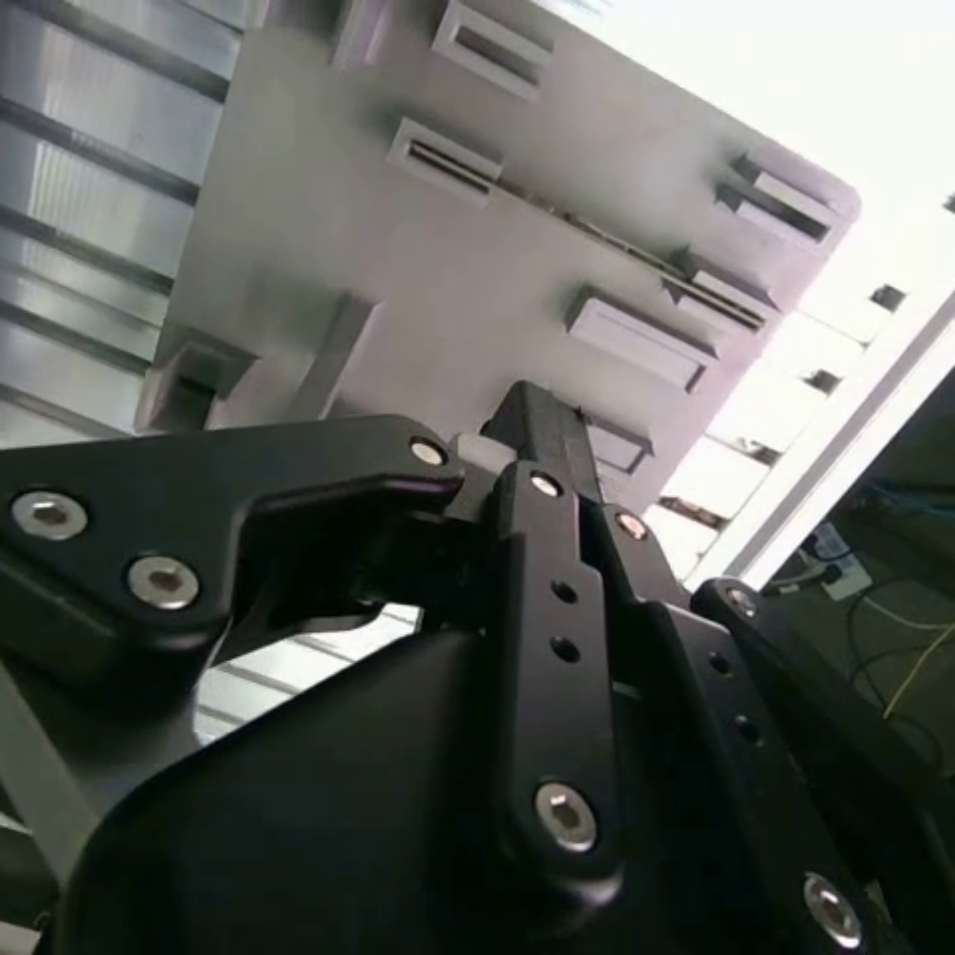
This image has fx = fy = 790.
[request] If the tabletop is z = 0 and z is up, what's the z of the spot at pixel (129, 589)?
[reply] 23.9 cm
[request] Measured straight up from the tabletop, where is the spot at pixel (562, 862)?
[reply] 25.5 cm
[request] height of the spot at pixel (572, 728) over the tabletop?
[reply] 24.0 cm
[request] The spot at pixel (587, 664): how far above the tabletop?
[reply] 22.8 cm
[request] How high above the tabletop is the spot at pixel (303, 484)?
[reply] 21.2 cm
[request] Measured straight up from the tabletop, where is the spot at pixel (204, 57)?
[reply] 0.0 cm
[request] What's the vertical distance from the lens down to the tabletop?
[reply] 29.1 cm
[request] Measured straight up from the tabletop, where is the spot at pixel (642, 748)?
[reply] 23.1 cm
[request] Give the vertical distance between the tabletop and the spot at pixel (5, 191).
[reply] 0.0 cm
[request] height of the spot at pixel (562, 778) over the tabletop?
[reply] 24.7 cm
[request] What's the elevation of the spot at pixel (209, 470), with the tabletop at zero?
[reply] 21.7 cm
